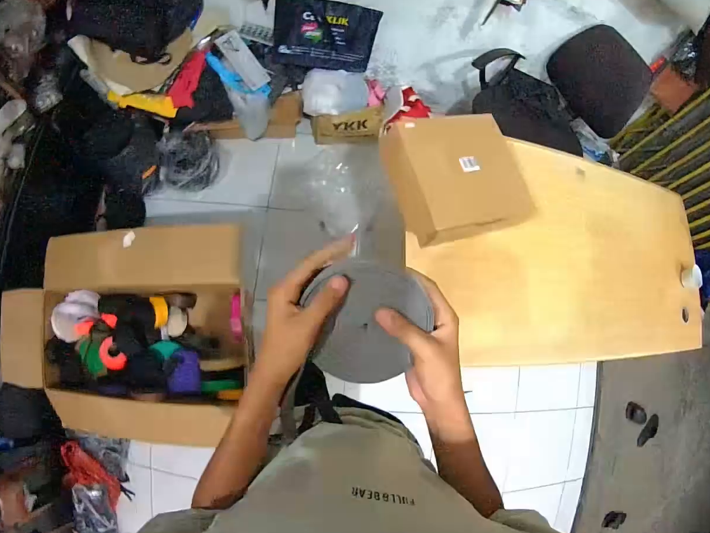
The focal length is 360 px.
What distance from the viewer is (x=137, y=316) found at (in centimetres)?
88.3

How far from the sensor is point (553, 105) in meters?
1.443

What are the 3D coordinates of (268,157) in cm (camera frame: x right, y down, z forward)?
(-40.9, -52.4, 164.6)

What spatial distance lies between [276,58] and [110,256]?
105.3 centimetres

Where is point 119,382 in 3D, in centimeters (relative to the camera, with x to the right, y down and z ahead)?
(-68.4, 33.2, 85.1)

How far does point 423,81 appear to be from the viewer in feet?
5.318

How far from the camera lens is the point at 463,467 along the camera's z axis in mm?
350

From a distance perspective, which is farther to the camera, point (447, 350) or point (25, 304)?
point (25, 304)

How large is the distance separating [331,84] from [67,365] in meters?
1.475

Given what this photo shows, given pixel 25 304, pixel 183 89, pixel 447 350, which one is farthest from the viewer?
pixel 183 89

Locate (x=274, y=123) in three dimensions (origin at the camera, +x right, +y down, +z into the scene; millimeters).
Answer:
(-349, -632, 1479)

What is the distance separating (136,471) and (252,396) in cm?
151.1

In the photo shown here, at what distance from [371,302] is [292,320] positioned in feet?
0.259

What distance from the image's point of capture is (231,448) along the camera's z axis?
1.129ft

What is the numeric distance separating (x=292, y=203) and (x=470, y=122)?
100.7cm

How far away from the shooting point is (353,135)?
5.317 ft

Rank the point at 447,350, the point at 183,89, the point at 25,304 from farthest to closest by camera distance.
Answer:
the point at 183,89 > the point at 25,304 > the point at 447,350

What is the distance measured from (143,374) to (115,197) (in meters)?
0.967

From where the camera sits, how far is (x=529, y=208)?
0.777 m

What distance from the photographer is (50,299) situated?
2.612 ft

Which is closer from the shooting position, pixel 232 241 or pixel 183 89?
pixel 232 241

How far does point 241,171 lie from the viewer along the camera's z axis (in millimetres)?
1605
